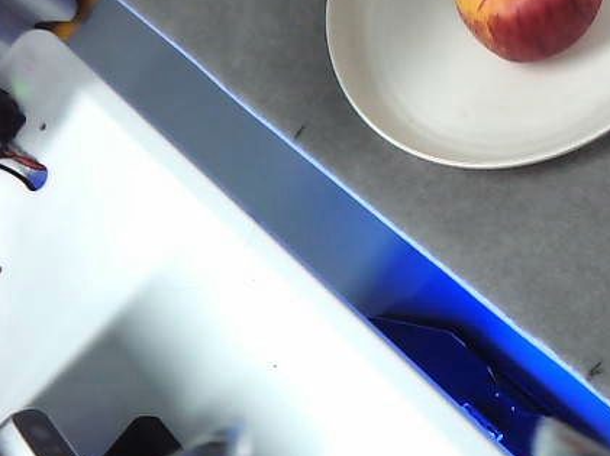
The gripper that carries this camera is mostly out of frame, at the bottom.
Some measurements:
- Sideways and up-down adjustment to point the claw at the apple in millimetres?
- 64 mm right, then 92 mm up.
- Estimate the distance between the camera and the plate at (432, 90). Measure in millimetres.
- 363 mm.
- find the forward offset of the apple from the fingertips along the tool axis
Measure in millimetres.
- 220 mm.
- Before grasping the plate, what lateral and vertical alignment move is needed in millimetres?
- 22 mm right, then 56 mm up.
